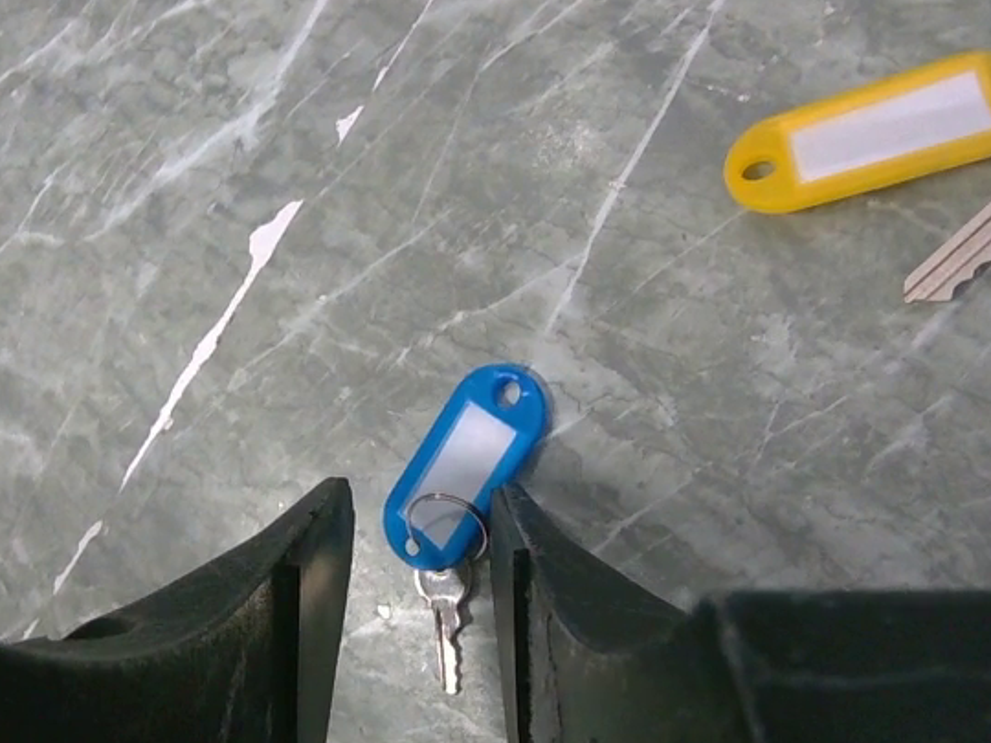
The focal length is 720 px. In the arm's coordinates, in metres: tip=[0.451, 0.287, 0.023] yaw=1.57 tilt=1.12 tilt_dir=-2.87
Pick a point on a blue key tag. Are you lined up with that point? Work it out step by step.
Blue key tag: at (494, 419)
Where the gripper would land if lowered vertically: (442, 488)
Error right in the image ≈ 0.011 m
Error up in the image ≈ 0.014 m
Image right, in the arm's axes = (cos(yaw), sin(yaw)) = (cos(1.57), sin(1.57)) = (0.001, 1.000)
Image up, in the arm's axes = (-sin(yaw), cos(yaw)) = (-1.000, 0.001)
Move = error right × image right + error up × image up = 0.011 × (0.001, 1.000) + 0.014 × (-1.000, 0.001) = (-0.014, 0.011) m
New position = tip + move = (0.451, 0.287) + (-0.014, 0.011) = (0.437, 0.298) m
Length of the move = √((-0.014)² + 0.011²) = 0.018 m
Lined up (within 0.02 m)? 0.018 < 0.02, so yes
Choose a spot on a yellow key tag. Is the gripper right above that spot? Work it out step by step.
Yellow key tag: at (942, 116)
Where the gripper would land if lowered vertically: (442, 488)
Error right in the image ≈ 0.094 m
Error up in the image ≈ 0.059 m
Image right, in the arm's axes = (cos(yaw), sin(yaw)) = (cos(1.57), sin(1.57)) = (0.001, 1.000)
Image up, in the arm's axes = (-sin(yaw), cos(yaw)) = (-1.000, 0.001)
Move = error right × image right + error up × image up = 0.094 × (0.001, 1.000) + 0.059 × (-1.000, 0.001) = (-0.059, 0.094) m
New position = tip + move = (0.451, 0.287) + (-0.059, 0.094) = (0.392, 0.381) m
Length of the move = √((-0.059)² + 0.094²) = 0.111 m
Lined up (within 0.02 m)? 0.111 ≥ 0.02, so no
